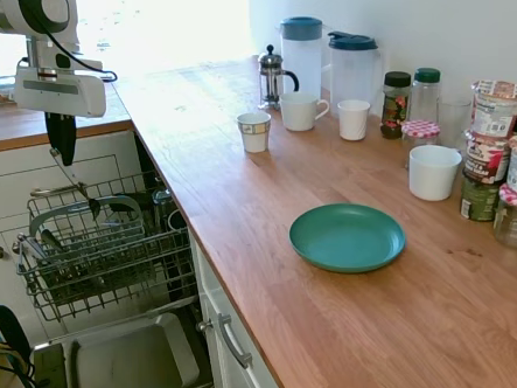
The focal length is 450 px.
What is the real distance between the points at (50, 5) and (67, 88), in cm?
14.3
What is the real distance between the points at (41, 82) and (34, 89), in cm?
2.3
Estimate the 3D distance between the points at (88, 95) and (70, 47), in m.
0.098
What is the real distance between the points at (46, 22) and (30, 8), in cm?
2.9
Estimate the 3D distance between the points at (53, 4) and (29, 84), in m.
0.194
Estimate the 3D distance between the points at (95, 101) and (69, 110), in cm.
5.6
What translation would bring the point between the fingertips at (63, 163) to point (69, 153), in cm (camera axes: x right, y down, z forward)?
1.6, -1.7, -0.9
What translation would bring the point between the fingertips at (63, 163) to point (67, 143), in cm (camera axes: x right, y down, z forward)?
1.9, -3.5, -2.2
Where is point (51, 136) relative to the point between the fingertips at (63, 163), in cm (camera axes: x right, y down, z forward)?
-1.2, -4.9, -2.0
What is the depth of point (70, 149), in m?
0.880
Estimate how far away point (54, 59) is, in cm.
78.8
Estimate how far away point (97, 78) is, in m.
0.819
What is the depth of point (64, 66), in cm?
78.5
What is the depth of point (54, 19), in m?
0.734
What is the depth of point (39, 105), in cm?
85.4
